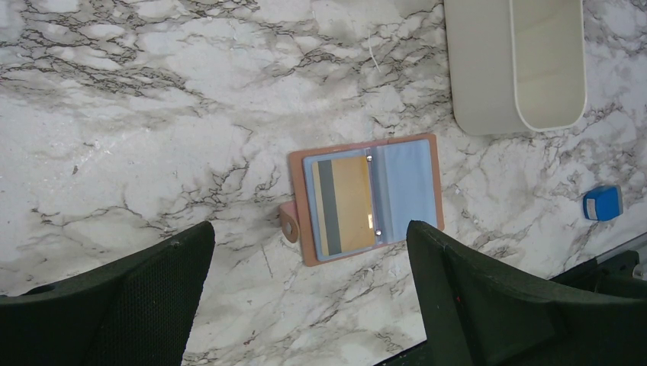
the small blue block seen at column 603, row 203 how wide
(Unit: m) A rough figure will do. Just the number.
0.05
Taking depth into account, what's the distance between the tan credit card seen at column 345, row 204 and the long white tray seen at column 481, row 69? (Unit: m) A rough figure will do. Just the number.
0.18
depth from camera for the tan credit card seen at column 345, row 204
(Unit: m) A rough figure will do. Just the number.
0.30
